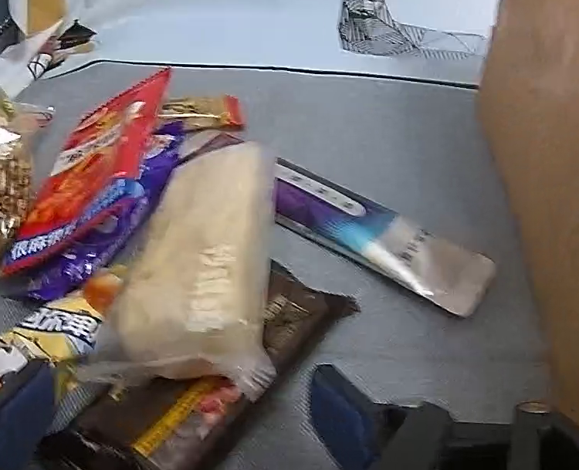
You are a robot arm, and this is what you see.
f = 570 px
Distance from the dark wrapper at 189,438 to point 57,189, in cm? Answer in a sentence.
The actual distance between point 57,189 and the dark wrapper at 189,438 is close to 13.0 centimeters.
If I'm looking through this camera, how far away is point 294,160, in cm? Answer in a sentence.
In this image, the depth of point 294,160 is roughly 29.1 centimeters.
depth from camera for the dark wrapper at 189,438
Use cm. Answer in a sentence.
The dark wrapper at 189,438 is at a depth of 16.3 centimeters.
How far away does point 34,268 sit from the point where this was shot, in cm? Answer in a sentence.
The distance from the camera to point 34,268 is 21.5 centimeters.
